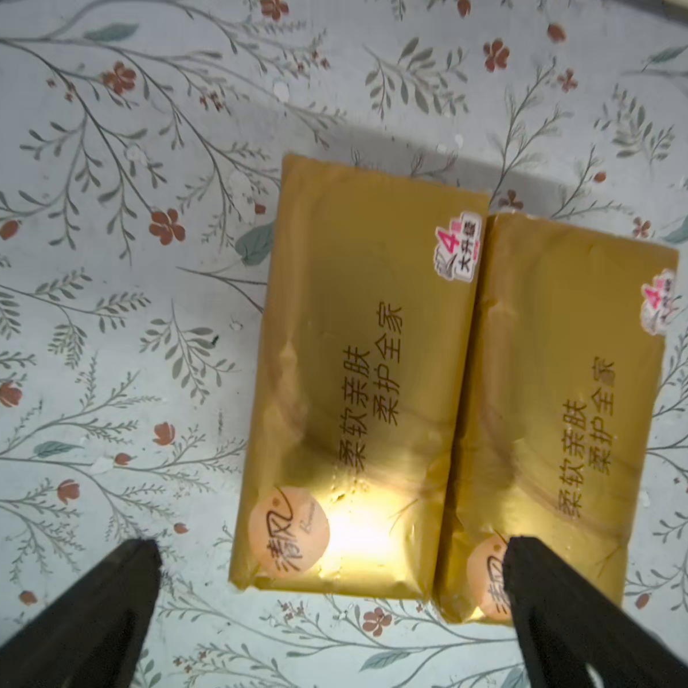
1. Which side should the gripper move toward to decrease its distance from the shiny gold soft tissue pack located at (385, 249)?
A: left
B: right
B
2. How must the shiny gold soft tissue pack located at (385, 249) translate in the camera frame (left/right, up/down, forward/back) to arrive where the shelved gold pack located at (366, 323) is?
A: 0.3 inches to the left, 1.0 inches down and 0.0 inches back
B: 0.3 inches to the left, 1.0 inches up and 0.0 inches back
A
